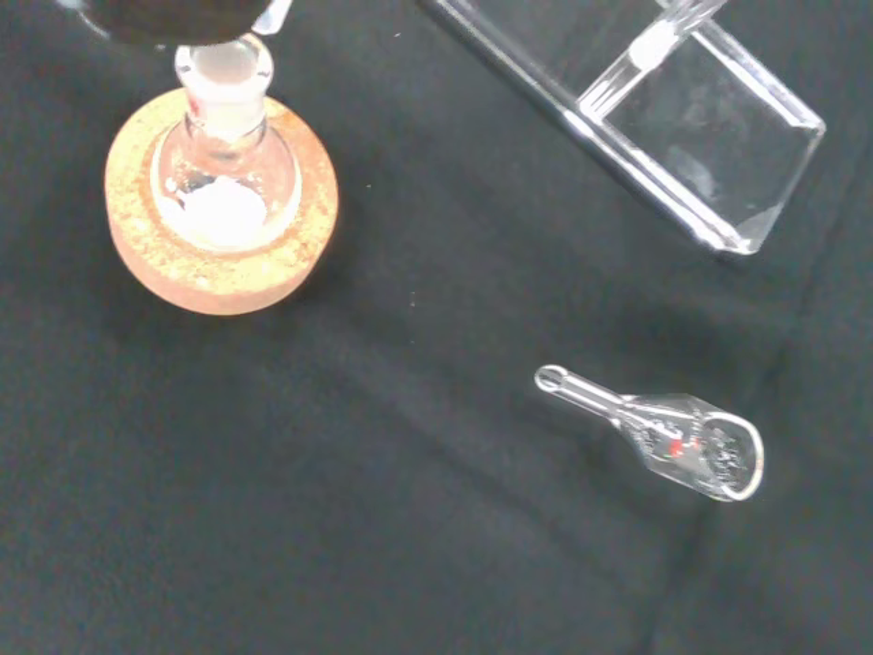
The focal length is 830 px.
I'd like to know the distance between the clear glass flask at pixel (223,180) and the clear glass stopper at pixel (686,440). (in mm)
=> 208 mm
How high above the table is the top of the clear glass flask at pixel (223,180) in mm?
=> 101 mm
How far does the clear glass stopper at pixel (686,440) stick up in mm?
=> 29 mm
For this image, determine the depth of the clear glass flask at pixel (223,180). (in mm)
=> 277 mm
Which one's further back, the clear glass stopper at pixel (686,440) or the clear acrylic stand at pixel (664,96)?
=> The clear acrylic stand
